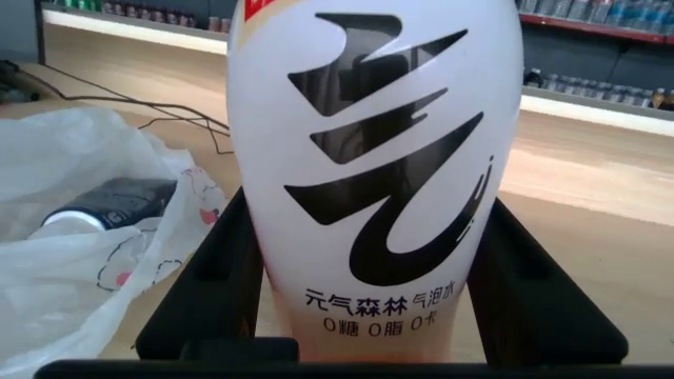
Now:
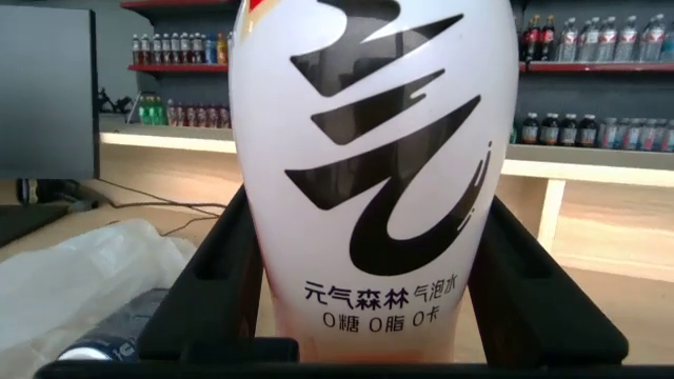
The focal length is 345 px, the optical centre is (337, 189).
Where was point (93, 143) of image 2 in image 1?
[36, 22]
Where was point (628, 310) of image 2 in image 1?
[536, 219]
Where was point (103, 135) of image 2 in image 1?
[48, 13]
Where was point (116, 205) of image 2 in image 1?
[65, 97]
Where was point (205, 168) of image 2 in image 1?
[168, 68]
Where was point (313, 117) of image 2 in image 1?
moved
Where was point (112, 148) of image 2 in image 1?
[58, 31]
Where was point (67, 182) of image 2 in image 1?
[3, 64]
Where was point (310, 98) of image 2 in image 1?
moved
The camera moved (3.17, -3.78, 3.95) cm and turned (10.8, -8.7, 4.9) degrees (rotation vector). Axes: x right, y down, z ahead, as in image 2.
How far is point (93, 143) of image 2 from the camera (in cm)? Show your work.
Same point in image 1: (36, 22)
Lens distortion: small
With the camera's turn undone = (36, 22) rotated by (-10.8, 8.7, -4.9) degrees = (124, 129)
Parallax in x = 124 - 93 = 31 px
Pixels from centre = 124 - 337 = -213 px
Depth = (focal length * move right - pixels from centre * move ahead) / parallax = (345 * 3.17 - (-213) * 3.95) / 31 = (1093.65 - (-841.35)) / 31 = 1935 / 31 = 62.4 cm
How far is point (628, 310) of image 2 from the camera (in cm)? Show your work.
Same point in image 1: (536, 219)
Lens distortion: small
With the camera's turn undone = (536, 219) rotated by (-10.8, 8.7, -4.9) degrees = (627, 271)
Parallax in y = 271 - 310 = -39 px
Pixels from centre = 271 - 189 = 82 px
Depth = (focal length * move down - pixels from centre * move ahead) / parallax = (345 * (-3.78) - 82 * 3.95) / (-39) = (-1304.1 - 323.9) / (-39) = -1628 / (-39) = 41.7 cm
